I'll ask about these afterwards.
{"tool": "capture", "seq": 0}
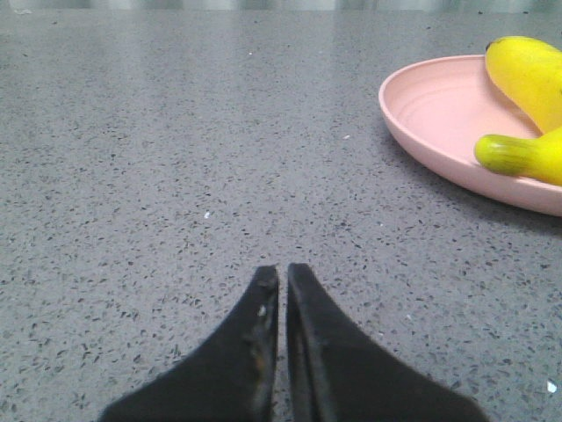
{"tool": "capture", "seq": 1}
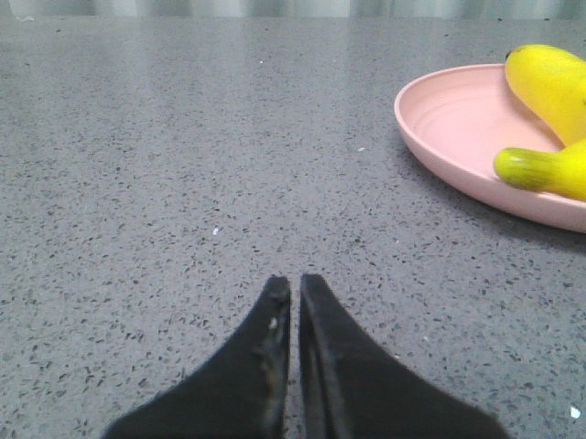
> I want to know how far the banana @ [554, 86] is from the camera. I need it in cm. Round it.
27 centimeters
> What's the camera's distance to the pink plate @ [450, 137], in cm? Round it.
30 centimeters
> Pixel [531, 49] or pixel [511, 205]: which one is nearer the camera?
pixel [511, 205]
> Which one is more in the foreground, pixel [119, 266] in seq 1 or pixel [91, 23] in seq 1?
pixel [119, 266] in seq 1
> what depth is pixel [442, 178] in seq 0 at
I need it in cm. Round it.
25 centimeters
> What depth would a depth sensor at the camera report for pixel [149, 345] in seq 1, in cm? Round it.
16 centimeters
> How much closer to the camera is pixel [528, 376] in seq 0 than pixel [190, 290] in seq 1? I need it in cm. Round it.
4 centimeters
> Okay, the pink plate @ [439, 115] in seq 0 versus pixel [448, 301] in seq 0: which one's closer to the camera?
pixel [448, 301] in seq 0
